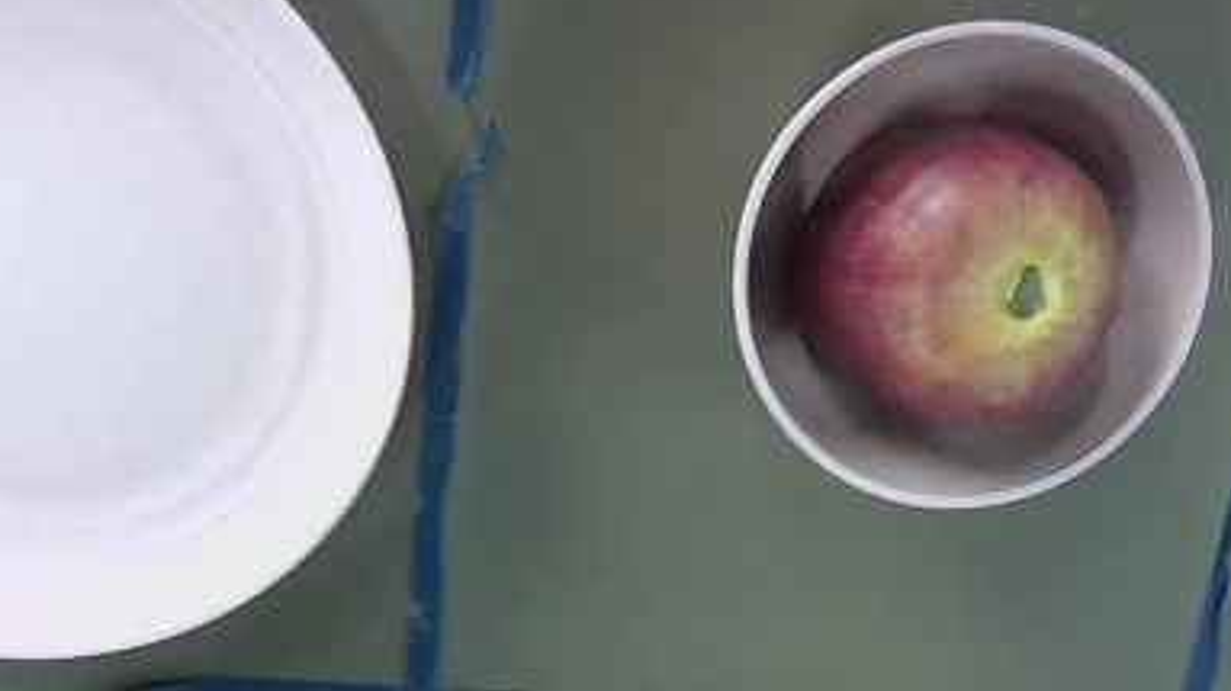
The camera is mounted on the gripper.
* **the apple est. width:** 78 mm
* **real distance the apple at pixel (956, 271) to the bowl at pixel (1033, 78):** 60 mm
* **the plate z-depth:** 387 mm
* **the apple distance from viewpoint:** 351 mm
